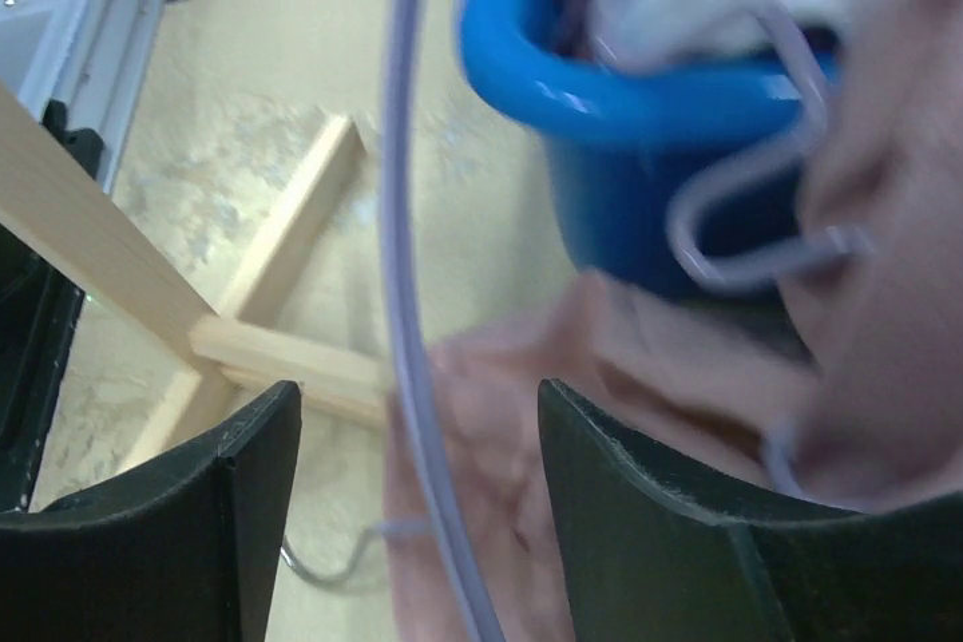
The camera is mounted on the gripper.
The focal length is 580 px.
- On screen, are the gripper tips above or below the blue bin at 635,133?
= Below.
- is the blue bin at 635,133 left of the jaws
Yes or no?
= No.
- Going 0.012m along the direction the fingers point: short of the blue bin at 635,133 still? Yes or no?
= Yes.
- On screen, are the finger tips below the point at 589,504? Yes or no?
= No.
